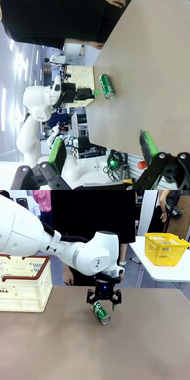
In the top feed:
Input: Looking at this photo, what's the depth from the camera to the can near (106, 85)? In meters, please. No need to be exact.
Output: about 0.67 meters
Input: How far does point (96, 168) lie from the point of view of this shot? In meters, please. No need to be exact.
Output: about 0.98 meters
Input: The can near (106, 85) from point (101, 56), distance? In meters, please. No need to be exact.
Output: about 0.32 meters
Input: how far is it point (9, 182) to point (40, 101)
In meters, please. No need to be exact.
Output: about 1.58 meters
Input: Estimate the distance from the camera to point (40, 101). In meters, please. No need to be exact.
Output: about 0.60 meters
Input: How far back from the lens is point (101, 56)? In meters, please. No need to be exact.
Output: about 0.91 meters
